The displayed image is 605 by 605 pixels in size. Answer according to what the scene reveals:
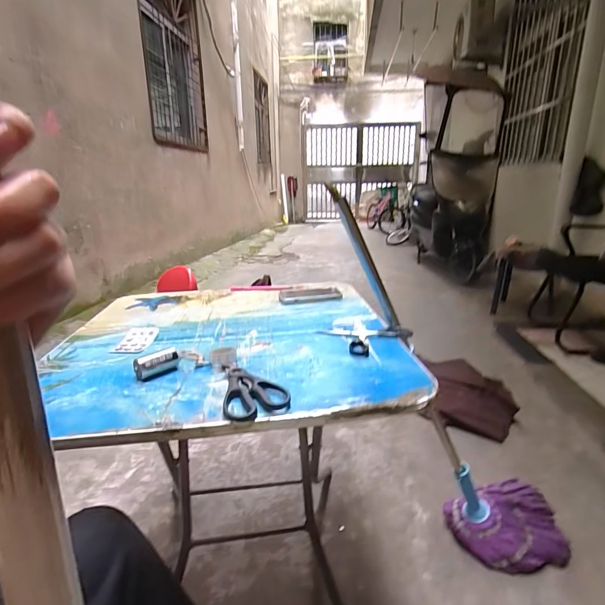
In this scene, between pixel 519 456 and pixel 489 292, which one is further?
pixel 489 292

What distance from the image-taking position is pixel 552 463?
3.651 feet

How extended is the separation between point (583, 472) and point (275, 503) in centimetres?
89.4

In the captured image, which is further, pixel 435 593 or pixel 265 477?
pixel 265 477

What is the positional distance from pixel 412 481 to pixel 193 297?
2.647 ft

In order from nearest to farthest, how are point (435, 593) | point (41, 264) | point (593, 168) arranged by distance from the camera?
point (41, 264) < point (435, 593) < point (593, 168)

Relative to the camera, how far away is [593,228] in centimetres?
199.1

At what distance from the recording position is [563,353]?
170.8cm

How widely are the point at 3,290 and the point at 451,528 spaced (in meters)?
1.05

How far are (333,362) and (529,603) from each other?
2.221ft

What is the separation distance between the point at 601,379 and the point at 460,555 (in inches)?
43.24

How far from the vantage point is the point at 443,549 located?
873 millimetres

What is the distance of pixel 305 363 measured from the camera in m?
0.58

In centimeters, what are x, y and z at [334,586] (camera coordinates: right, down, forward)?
(6.9, 61.1, 81.1)

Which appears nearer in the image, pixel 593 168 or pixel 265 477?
pixel 265 477

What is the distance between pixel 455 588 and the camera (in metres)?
0.79

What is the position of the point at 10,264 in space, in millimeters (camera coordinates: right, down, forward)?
(-107, -14, 138)

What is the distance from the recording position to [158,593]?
20.14 inches

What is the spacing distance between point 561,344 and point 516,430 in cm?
73.7

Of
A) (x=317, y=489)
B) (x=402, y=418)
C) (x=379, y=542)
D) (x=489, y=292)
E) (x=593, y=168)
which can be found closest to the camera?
(x=379, y=542)

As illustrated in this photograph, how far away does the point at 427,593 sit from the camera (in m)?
0.79

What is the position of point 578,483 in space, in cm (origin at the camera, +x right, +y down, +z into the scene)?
(77.5, 50.9, 103.7)

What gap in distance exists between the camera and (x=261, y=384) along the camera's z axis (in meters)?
0.51
